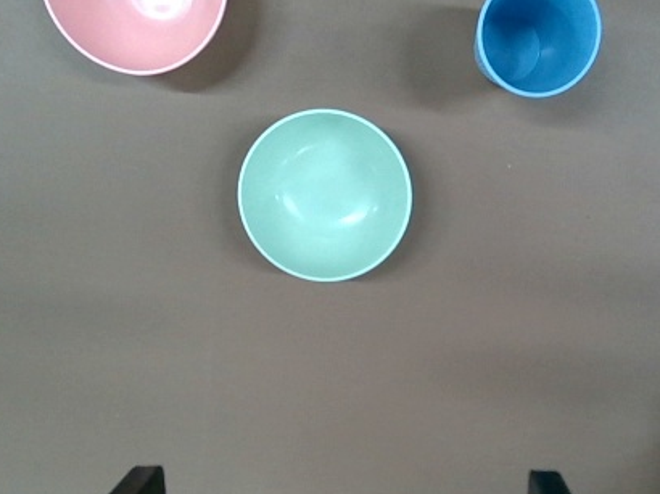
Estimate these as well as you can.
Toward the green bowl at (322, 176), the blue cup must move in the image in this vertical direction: down.
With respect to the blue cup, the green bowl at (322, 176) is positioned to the left in the frame.
